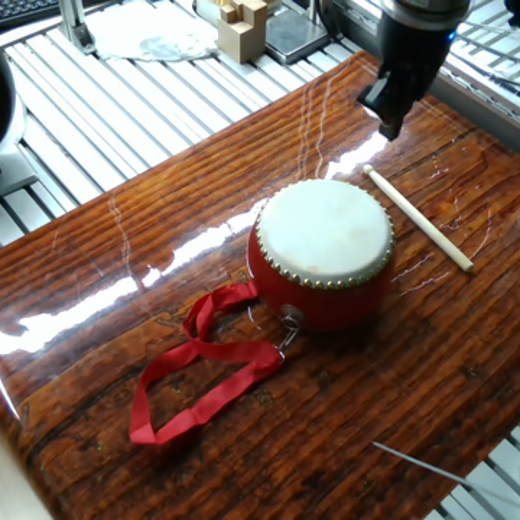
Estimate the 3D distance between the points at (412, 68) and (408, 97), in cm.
3.4
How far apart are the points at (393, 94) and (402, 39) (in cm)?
8.5
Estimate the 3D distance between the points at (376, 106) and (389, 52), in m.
0.05
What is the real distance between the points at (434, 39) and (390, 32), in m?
0.04
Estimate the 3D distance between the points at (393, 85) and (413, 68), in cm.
2.9
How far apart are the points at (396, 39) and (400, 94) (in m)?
0.08
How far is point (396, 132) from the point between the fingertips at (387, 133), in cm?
1.6
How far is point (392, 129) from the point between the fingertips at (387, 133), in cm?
1.8
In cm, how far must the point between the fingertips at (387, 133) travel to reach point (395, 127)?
2.4
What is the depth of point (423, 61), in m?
0.65
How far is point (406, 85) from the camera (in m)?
0.69
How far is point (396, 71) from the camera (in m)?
0.67
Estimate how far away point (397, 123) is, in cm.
75.1
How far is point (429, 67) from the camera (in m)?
0.69
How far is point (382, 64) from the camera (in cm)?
67.1
